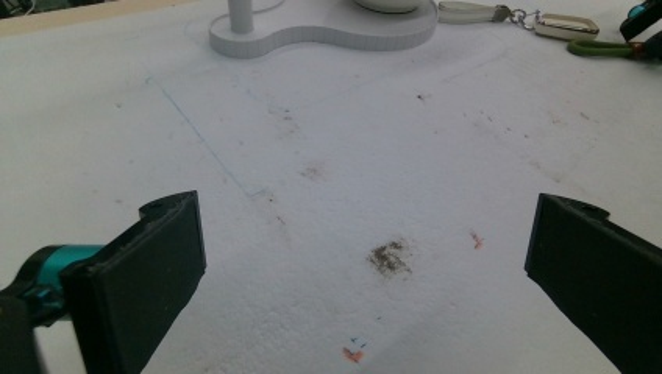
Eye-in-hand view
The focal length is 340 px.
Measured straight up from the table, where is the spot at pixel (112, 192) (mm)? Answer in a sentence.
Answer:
Its height is 0mm.
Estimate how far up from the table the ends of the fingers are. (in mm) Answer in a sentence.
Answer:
The drop is 74mm.
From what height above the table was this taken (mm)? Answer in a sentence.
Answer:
It's 165mm up.
